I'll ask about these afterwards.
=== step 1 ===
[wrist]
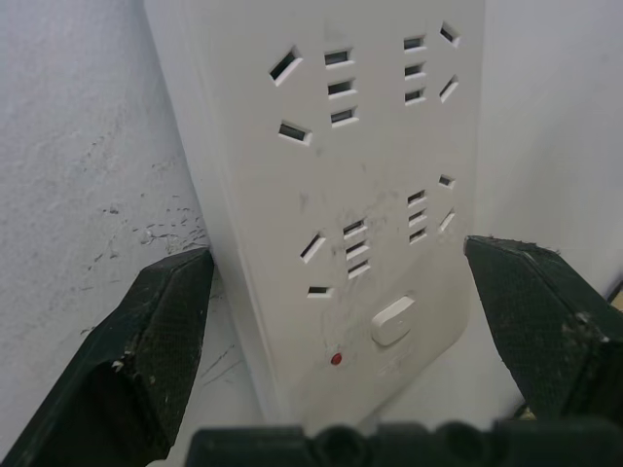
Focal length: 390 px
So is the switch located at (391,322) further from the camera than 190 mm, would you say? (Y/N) N.
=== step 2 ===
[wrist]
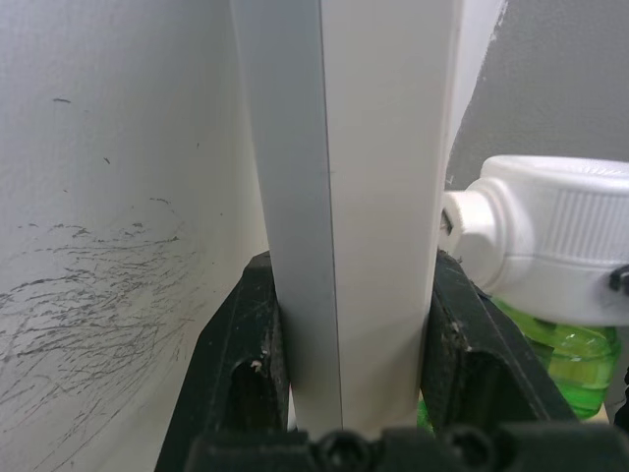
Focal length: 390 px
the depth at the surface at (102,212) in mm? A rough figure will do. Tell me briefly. 97 mm, roughly.
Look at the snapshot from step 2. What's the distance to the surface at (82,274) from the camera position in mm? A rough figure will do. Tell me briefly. Somewhere near 99 mm.
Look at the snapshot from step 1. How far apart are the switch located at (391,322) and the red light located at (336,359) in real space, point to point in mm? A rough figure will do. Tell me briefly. Around 24 mm, point to point.
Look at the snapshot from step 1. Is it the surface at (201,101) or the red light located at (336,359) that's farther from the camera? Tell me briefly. The red light located at (336,359) is further away.
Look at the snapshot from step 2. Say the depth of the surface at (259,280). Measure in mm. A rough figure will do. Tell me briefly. Its depth is about 75 mm.
